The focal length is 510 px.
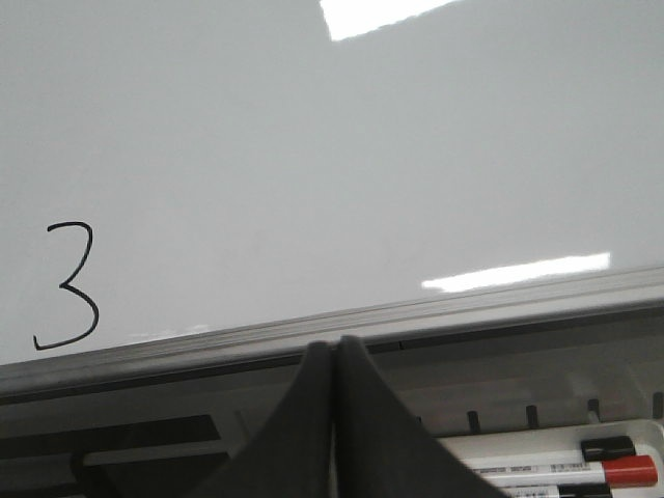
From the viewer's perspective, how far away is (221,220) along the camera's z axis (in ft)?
1.064

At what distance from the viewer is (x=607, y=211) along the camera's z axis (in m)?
0.266

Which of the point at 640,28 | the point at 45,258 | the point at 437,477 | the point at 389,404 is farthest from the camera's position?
the point at 45,258

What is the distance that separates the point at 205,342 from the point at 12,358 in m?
0.149

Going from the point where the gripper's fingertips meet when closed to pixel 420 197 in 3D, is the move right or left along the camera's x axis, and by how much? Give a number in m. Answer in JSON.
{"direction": "right", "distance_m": 0.048}

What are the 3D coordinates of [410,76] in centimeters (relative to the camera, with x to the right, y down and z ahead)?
(4.3, -9.5, 29.9)

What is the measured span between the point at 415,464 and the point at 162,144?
1.035 ft

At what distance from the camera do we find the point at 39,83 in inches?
14.73

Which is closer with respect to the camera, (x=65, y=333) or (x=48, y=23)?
(x=65, y=333)

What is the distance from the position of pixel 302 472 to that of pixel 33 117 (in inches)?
15.49

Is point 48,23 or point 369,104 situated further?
point 48,23

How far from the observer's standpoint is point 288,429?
0.077m

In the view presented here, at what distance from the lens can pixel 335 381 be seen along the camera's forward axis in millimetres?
93

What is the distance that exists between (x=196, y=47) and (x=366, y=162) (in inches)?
5.63

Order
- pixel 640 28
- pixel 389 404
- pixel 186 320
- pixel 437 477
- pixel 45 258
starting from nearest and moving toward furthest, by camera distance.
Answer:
1. pixel 437 477
2. pixel 389 404
3. pixel 640 28
4. pixel 186 320
5. pixel 45 258

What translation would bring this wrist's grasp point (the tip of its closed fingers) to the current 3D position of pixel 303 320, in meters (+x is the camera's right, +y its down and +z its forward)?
(-0.020, 0.017, 0.186)

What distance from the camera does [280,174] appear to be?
0.317 meters

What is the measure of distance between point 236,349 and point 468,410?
0.561ft

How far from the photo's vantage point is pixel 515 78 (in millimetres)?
283

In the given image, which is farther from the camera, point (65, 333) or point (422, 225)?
point (65, 333)

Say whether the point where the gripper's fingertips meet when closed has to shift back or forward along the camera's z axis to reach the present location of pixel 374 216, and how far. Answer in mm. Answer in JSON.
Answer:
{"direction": "forward", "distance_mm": 181}

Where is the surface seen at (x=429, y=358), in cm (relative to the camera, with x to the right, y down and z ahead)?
(5.5, 7.2, 30.3)

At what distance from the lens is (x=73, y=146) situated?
361 millimetres

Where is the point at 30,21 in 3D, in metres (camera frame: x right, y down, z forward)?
(-0.228, -0.162, 0.381)

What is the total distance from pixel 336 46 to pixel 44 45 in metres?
0.225

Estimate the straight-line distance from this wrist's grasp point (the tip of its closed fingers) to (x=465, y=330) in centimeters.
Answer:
17.6

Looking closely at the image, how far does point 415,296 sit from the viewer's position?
288mm
